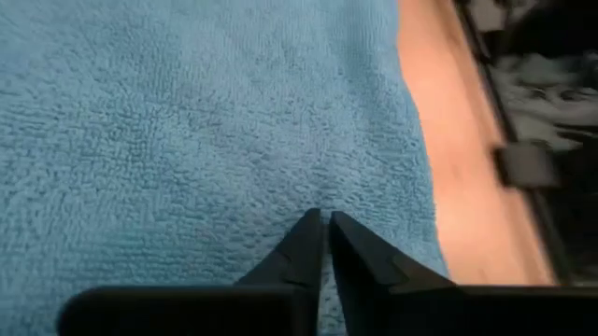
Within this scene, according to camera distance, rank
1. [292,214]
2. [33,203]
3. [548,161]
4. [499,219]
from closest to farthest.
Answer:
[33,203], [292,214], [499,219], [548,161]

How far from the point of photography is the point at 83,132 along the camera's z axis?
0.310 ft

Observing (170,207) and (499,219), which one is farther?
(499,219)

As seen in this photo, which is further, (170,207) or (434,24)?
(434,24)

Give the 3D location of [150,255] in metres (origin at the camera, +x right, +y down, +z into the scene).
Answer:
(-0.046, 0.026, 0.091)

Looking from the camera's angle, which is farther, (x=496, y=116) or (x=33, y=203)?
(x=496, y=116)

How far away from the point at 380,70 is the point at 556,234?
147mm

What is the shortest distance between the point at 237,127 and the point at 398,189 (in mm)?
72

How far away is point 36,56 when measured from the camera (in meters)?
0.095

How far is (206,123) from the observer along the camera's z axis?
111 mm

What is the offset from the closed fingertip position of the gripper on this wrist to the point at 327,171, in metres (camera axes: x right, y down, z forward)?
(0.000, -0.019, 0.012)

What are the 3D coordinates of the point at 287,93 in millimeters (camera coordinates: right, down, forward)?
(-6, -33, 128)

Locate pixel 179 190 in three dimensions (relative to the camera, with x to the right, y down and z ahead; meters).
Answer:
(-0.040, 0.007, 0.100)

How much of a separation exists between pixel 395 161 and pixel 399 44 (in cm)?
8.3

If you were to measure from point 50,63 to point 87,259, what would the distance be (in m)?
0.064

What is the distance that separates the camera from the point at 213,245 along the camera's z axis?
9.8cm

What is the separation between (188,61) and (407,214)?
108mm

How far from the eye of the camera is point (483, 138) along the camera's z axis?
183 mm

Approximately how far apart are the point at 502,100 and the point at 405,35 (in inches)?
3.29

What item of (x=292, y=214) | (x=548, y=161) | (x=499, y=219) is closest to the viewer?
(x=292, y=214)

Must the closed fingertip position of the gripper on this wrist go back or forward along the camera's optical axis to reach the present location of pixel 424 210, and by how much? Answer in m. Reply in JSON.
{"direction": "forward", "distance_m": 0.022}

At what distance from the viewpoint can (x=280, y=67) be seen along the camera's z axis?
131mm

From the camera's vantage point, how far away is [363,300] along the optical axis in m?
0.070

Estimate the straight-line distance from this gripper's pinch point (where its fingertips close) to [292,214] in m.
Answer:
0.014

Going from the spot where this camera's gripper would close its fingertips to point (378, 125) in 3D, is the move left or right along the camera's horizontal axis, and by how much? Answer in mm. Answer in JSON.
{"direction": "right", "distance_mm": 25}

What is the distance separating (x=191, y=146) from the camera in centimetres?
10.6

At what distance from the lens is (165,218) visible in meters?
0.096
